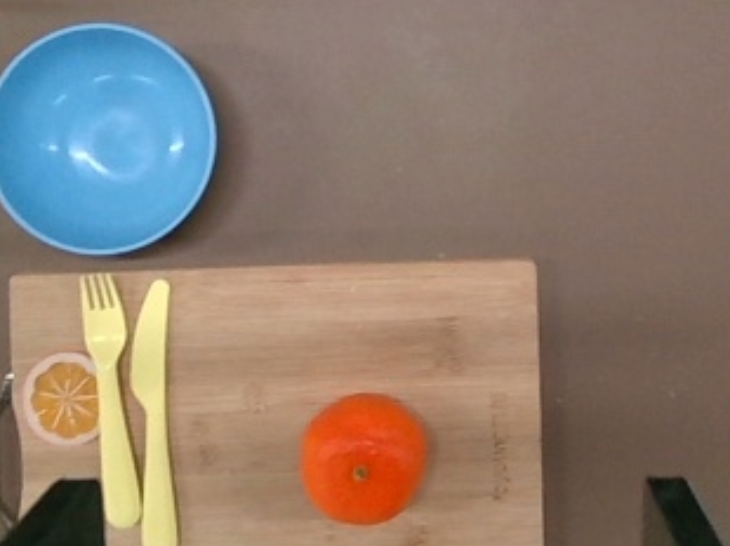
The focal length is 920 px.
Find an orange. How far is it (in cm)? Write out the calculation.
Pixel: (366, 450)
Endpoints: (365, 394), (365, 523)
Size in pixels = 523 - 394 = 129 px
True size ~ 7.2 cm
Depth = focal length * true size / size in pixels = 920 * 7.2 / 129 = 51.3 cm
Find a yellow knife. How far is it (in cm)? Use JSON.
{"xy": [161, 530], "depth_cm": 56.1}
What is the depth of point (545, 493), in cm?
58.7
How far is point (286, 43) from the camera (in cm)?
58.6
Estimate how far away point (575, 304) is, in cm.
59.0
